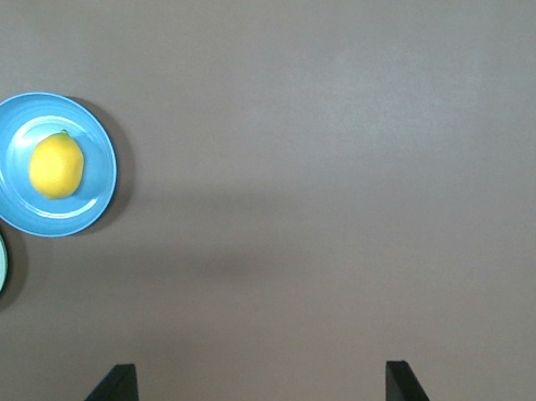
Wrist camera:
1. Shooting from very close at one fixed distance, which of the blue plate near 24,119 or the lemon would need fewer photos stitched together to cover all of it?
the lemon
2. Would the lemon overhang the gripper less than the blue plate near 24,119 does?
yes
